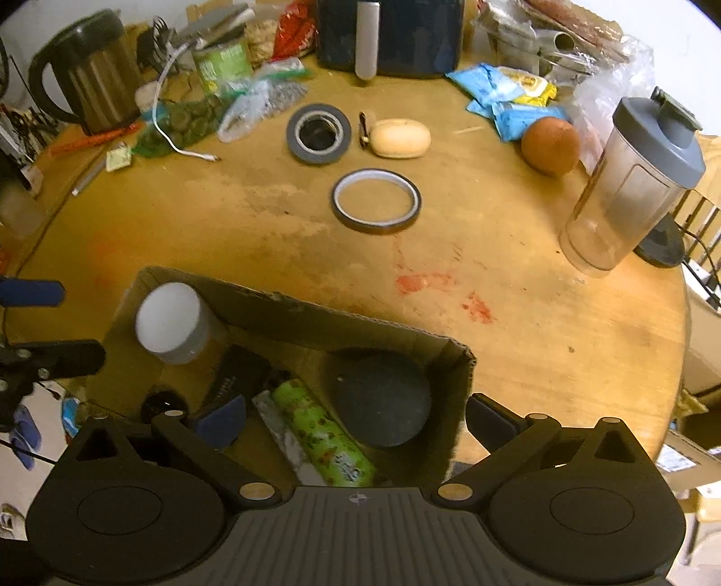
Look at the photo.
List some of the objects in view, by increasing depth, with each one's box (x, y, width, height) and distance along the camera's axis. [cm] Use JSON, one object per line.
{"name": "black round lid", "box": [333, 352, 98, 95], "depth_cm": 19.8}
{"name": "white cylindrical container", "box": [136, 283, 89, 82], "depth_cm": 20.1}
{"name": "green patterned cylinder", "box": [272, 378, 105, 109], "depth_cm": 20.3}
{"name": "cardboard box", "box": [87, 267, 388, 225], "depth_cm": 24.5}
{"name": "gray tape roll", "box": [331, 169, 91, 65], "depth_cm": 30.7}
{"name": "brown round fruit", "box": [521, 117, 60, 60], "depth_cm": 31.7}
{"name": "thin black tape roll", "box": [286, 103, 66, 62], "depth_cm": 34.2}
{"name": "blue snack packet", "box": [492, 103, 78, 39], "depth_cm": 37.2}
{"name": "blue snack packet", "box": [446, 64, 79, 42], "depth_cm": 41.5}

